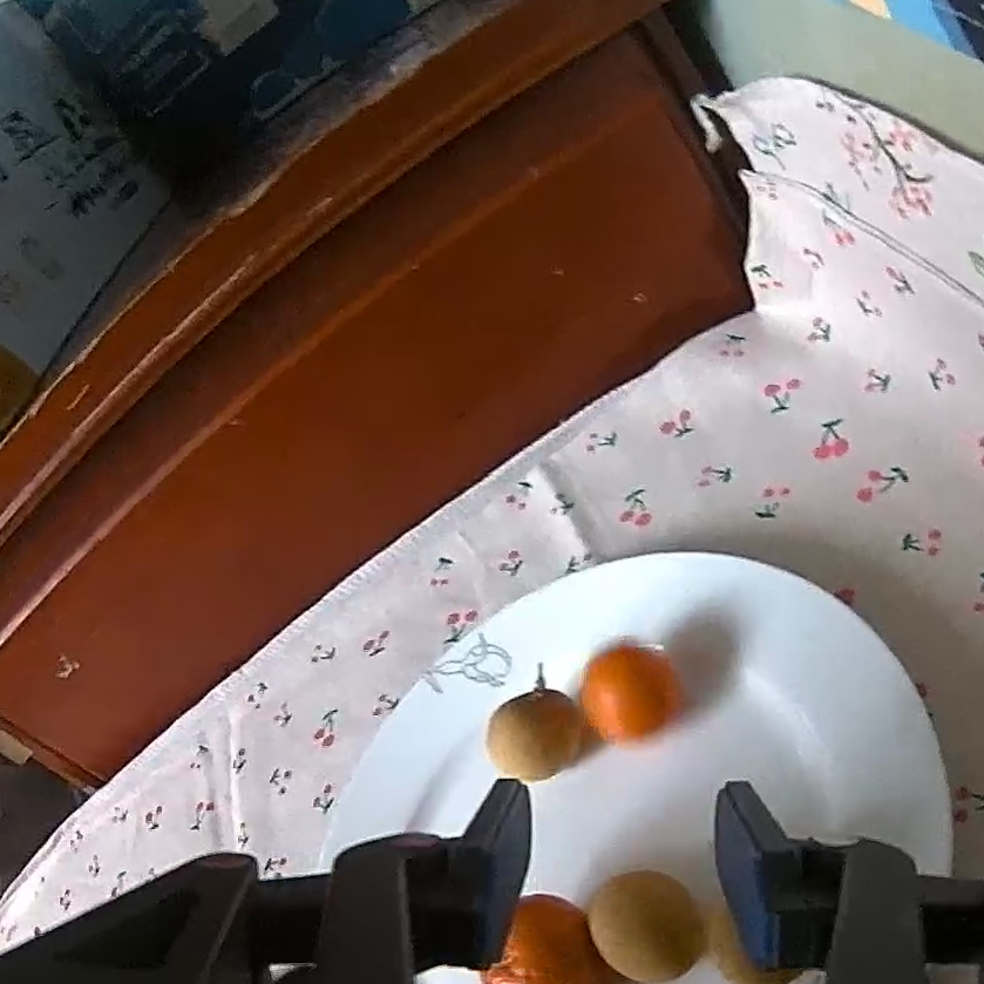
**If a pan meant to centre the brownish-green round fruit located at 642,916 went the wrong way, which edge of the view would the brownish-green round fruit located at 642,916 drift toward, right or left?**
right

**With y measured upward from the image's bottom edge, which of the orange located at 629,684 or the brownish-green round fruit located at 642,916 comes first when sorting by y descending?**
the orange

